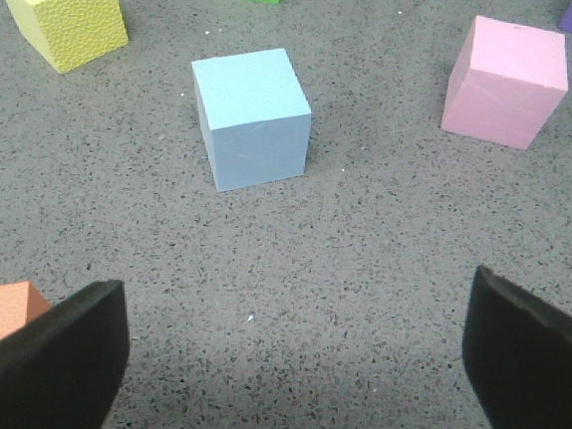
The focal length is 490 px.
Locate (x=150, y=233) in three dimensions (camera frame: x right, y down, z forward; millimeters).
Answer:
(-83, 11, 302)

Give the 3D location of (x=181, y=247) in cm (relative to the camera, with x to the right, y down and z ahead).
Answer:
(-6.3, 2.0, 29.8)

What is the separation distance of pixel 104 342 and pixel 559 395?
7.6cm

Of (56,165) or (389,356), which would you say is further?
(56,165)

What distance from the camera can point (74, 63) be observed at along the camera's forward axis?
373 millimetres

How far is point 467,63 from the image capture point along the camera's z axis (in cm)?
32.1

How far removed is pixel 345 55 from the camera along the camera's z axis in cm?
40.2

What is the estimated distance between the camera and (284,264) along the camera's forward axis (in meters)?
0.29

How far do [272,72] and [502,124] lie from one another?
167 mm

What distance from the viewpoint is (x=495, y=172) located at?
341mm

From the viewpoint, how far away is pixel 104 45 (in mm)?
380

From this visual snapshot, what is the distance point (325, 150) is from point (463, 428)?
19.0cm

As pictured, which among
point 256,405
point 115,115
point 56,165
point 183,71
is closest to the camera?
point 256,405

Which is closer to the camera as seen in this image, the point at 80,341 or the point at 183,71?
the point at 80,341

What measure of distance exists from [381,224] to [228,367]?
12.8 centimetres

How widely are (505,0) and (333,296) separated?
1.153 feet

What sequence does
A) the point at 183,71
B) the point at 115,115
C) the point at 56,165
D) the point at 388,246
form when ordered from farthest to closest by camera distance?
the point at 183,71, the point at 115,115, the point at 56,165, the point at 388,246

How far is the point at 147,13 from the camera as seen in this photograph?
1.373ft

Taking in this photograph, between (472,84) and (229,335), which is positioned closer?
(229,335)

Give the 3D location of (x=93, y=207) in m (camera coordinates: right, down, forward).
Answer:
(-0.121, -0.005, 0.311)

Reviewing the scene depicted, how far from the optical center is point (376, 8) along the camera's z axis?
1.438ft

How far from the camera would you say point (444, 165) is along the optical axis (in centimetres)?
34.2

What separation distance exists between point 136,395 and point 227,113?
6.14 inches
